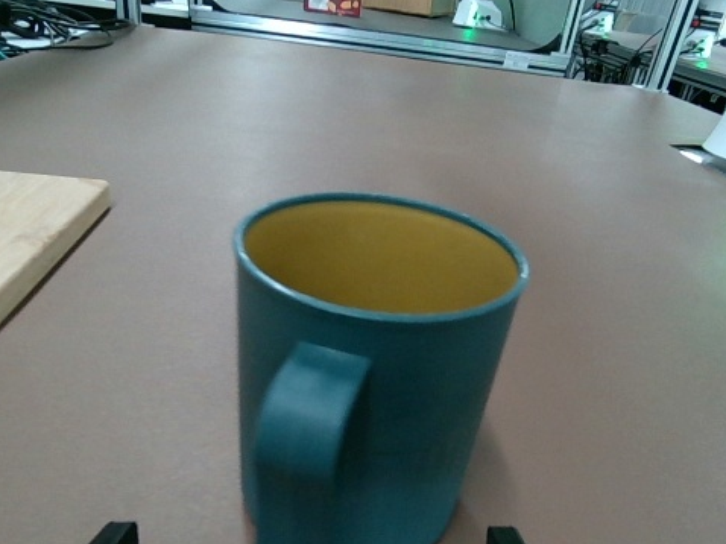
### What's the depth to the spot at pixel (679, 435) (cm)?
The range from the camera to the spot at pixel (679, 435) is 25.7 centimetres.

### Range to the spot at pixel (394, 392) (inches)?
From the viewpoint of this photo, the spot at pixel (394, 392) is 5.5 inches away.

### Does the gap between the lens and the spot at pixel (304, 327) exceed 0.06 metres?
Yes.

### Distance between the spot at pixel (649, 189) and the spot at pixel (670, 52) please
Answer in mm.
The straight-line distance between the spot at pixel (649, 189) and the spot at pixel (670, 52) is 1000 millimetres.

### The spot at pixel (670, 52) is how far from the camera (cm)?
The distance from the camera to the spot at pixel (670, 52) is 142.1 centimetres.

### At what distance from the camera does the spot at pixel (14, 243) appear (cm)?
Measured from the camera, the spot at pixel (14, 243) is 30.6 centimetres away.

